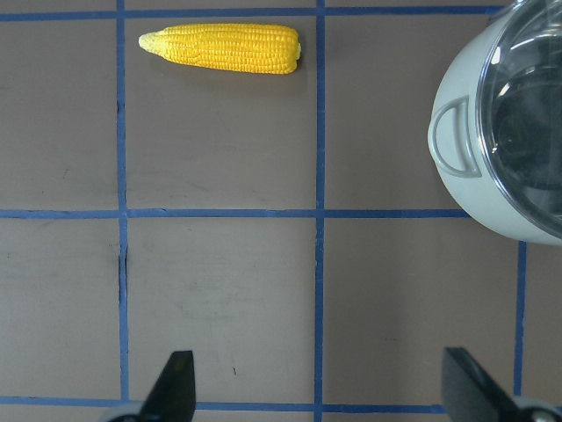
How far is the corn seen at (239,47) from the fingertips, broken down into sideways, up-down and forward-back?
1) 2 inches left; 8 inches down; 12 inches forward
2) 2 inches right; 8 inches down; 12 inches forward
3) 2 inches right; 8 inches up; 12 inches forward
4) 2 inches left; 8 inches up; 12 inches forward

4

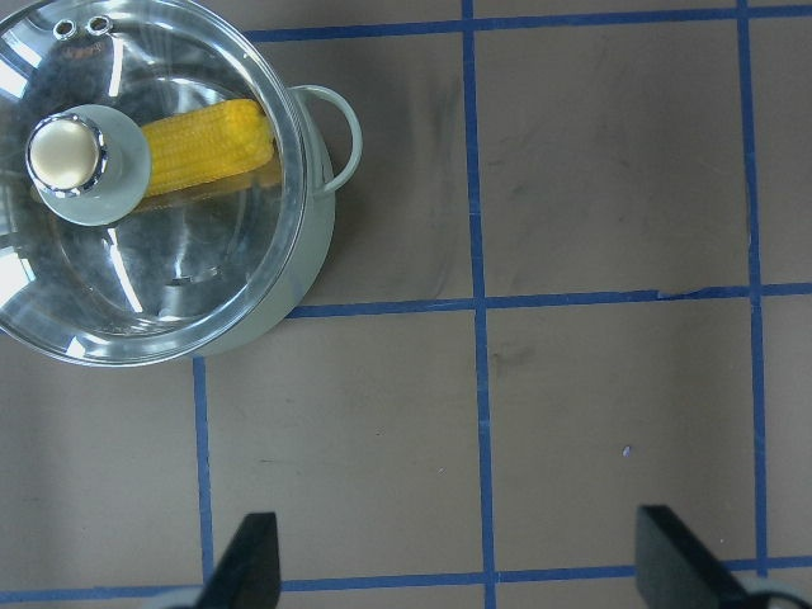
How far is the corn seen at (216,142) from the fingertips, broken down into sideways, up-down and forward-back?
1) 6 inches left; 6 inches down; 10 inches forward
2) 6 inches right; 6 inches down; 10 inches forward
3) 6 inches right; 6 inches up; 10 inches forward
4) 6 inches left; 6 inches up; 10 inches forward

4

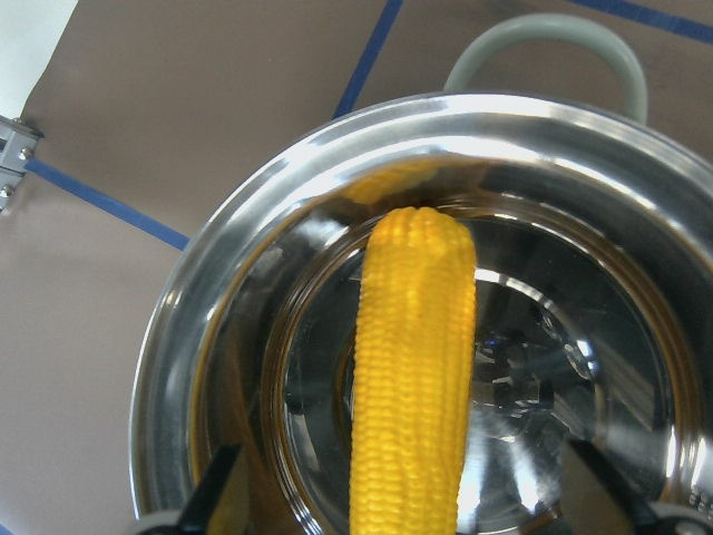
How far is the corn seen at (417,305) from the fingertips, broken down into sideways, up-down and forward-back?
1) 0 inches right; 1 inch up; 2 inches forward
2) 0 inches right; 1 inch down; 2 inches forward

1

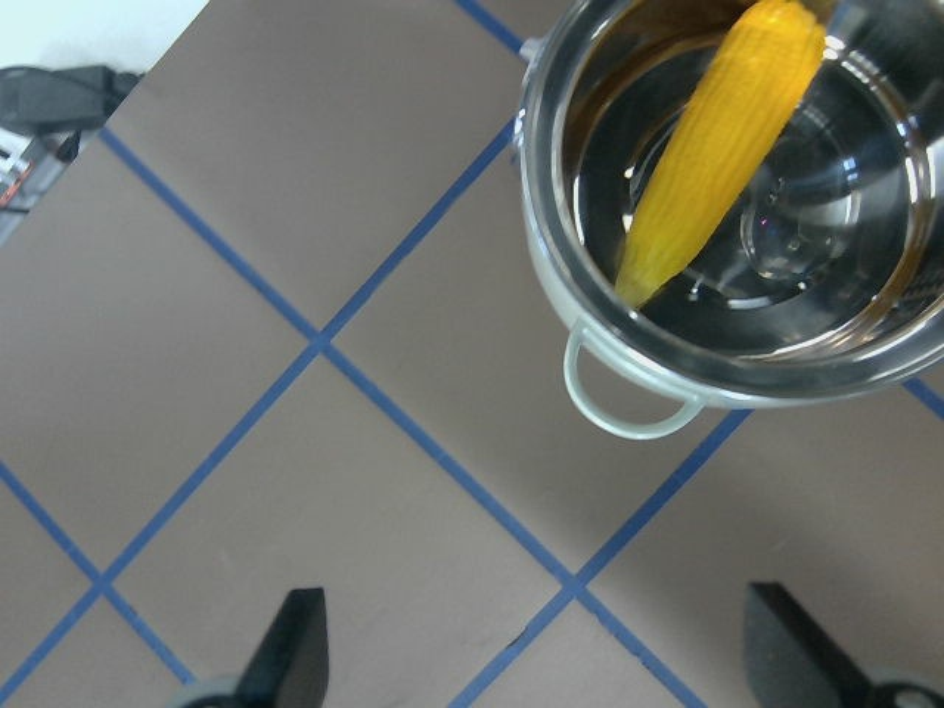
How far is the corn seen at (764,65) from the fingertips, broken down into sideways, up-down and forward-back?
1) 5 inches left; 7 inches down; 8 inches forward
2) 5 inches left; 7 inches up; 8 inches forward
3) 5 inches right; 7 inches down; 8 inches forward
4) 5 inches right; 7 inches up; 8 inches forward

4

